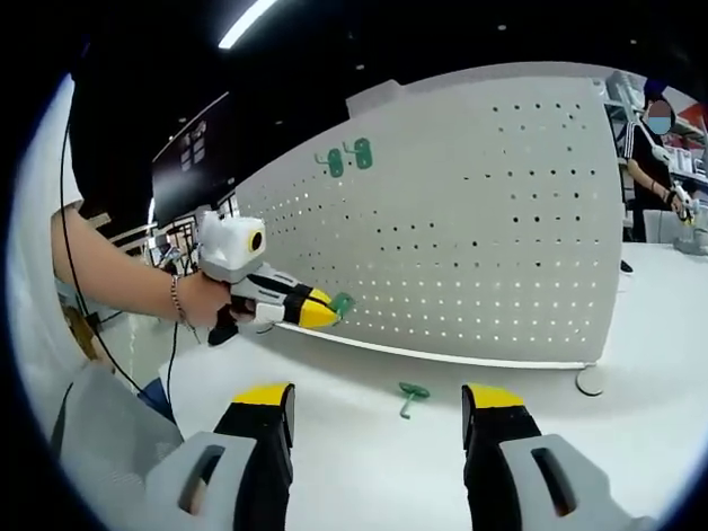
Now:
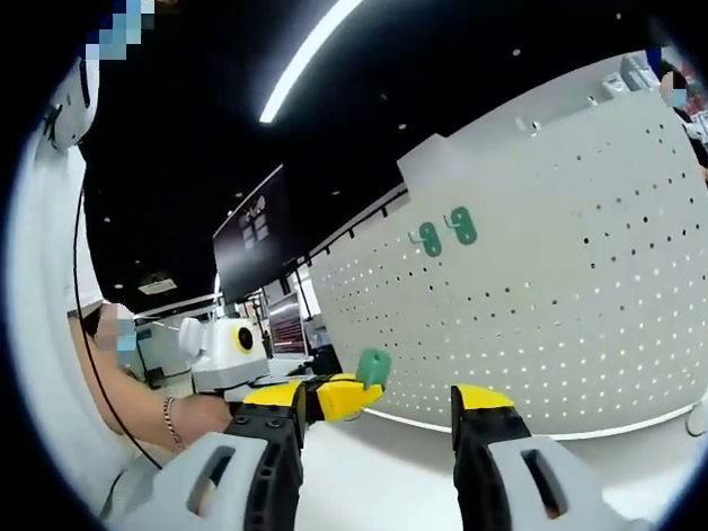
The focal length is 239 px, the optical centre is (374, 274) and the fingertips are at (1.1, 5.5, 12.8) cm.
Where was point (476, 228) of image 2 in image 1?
[373, 156]
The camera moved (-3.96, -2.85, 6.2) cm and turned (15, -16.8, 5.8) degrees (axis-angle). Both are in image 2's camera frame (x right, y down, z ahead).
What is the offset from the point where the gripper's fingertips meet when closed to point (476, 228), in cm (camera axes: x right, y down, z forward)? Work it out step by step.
In image 1: (373, 156)
Lens distortion: too large to triangulate
Estimated depth ≈ 25.1 cm
Right of the camera ≈ 11.6 cm
Down from the camera ≈ -5.3 cm
Offset = (right, down, depth) − fingertips = (11.6, -5.3, 25.1) − (1.1, 5.5, 12.8) = (10.5, -10.8, 12.3) cm
Between the fingers? no
